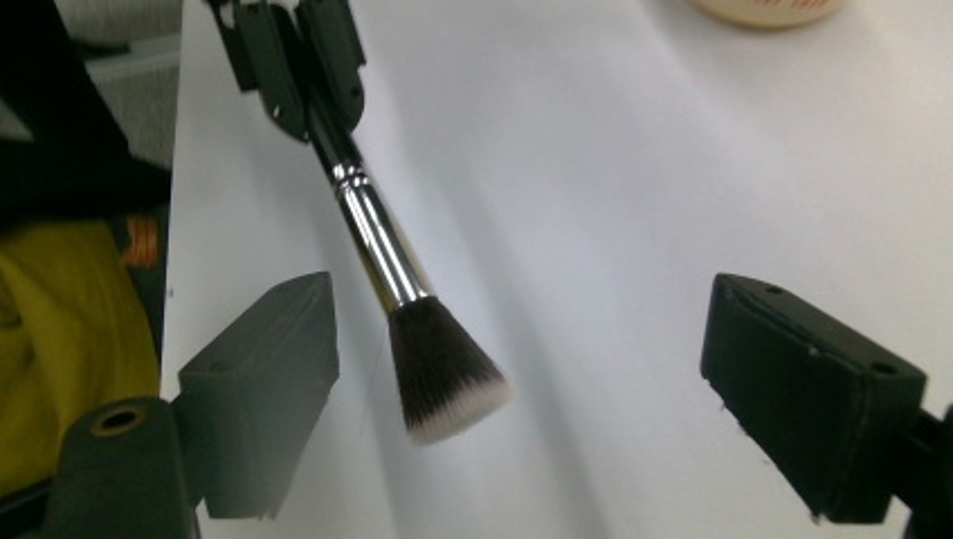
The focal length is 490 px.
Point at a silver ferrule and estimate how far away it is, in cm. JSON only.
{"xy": [398, 279], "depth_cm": 12.2}
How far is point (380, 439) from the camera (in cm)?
16.7
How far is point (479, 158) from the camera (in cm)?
21.9
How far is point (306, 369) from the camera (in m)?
0.085
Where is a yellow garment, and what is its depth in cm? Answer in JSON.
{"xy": [77, 353], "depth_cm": 24.1}
